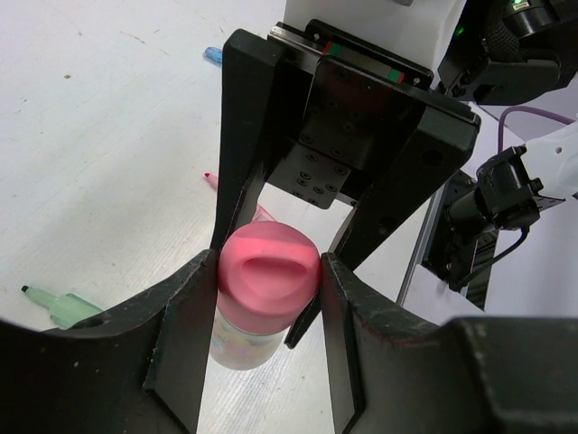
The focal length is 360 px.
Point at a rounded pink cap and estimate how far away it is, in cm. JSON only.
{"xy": [269, 261], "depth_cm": 13.2}
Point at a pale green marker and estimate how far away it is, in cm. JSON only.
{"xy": [69, 309], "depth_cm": 30.8}
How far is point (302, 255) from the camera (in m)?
0.135
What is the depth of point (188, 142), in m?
0.434
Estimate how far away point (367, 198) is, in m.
0.141
